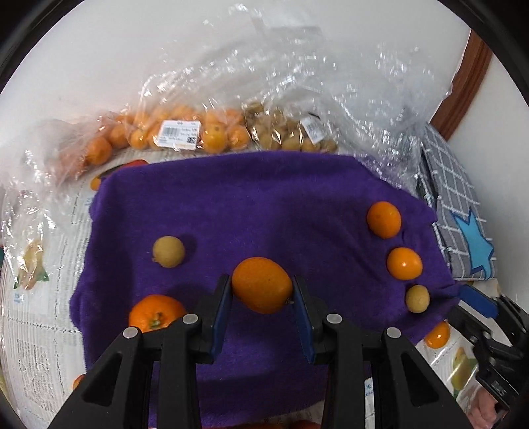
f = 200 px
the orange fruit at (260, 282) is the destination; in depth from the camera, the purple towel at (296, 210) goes closer
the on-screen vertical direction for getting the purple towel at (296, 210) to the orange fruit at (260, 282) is down
